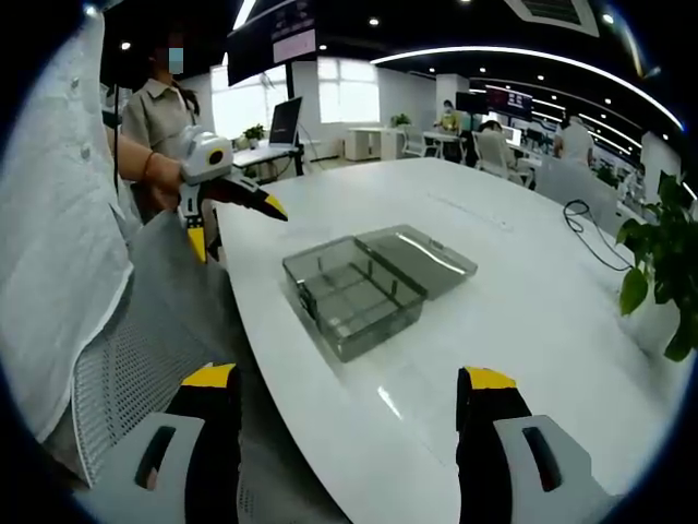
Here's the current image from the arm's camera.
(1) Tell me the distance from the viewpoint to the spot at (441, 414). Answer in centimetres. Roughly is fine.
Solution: About 18 cm from the camera.
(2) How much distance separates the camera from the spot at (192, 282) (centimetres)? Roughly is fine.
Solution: 27 cm or so.
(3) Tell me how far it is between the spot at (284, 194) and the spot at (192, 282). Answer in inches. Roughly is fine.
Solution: Roughly 20 in in a straight line.
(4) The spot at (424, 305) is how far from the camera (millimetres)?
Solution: 296 mm, roughly.
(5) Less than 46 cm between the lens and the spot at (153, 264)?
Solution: Yes
